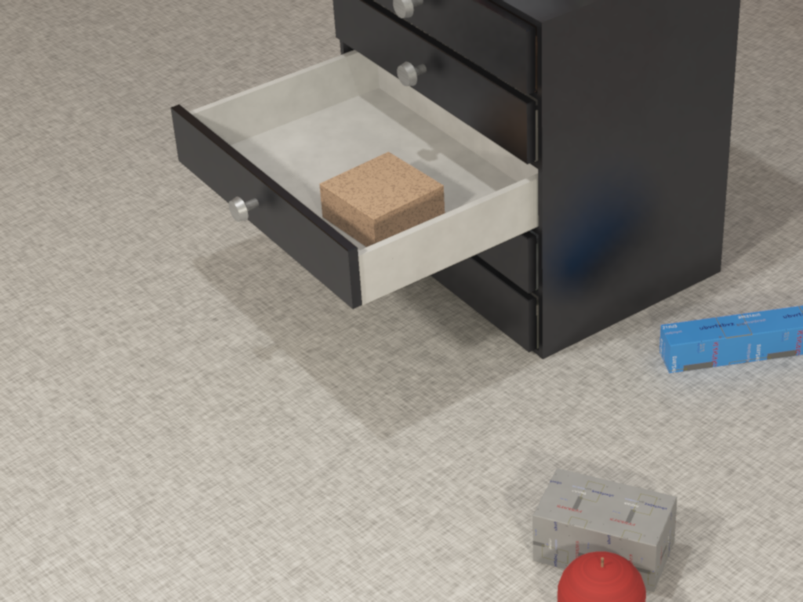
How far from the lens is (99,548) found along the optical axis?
69.08 inches

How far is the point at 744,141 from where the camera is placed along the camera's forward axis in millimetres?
2322

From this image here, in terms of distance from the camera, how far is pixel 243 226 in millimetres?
2218

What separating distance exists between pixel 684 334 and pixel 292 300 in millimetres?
478

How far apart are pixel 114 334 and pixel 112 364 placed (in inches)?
2.32

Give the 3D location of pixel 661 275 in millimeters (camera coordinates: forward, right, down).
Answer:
(2019, 306, -30)

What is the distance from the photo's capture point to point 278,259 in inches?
84.81

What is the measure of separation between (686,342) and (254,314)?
1.698ft

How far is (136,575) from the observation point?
1720mm

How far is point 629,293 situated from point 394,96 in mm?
380

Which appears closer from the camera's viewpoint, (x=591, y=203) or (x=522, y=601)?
(x=522, y=601)

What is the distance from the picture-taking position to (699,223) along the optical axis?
79.34 inches

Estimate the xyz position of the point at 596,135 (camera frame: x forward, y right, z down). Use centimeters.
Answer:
(183.7, 20.9, -17.7)

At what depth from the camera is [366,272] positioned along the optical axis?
1.752m

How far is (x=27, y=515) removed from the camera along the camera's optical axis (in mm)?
1800

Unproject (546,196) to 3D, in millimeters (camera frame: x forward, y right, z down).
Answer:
(1836, 155, -112)

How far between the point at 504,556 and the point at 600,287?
0.387 m

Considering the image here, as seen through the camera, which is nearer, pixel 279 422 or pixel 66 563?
pixel 66 563

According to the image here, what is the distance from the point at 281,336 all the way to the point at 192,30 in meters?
0.812

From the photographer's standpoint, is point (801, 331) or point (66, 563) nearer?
point (66, 563)

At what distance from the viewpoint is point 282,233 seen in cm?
184.0
